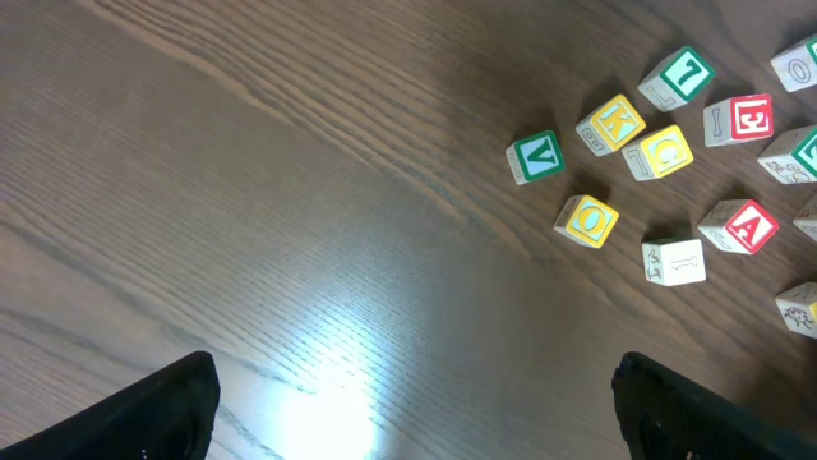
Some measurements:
**Question:** Told to pick the object farther left in the photo, which should the robot choose: the yellow-faced cube at (614, 123) or the red-lettered block at (738, 225)?
A) the yellow-faced cube
B) the red-lettered block
**Answer:** A) the yellow-faced cube

**Question:** Is the yellow-faced cube at (614, 123) neither left of the centre nor in the exact middle of the photo?
A) yes
B) no
**Answer:** A) yes

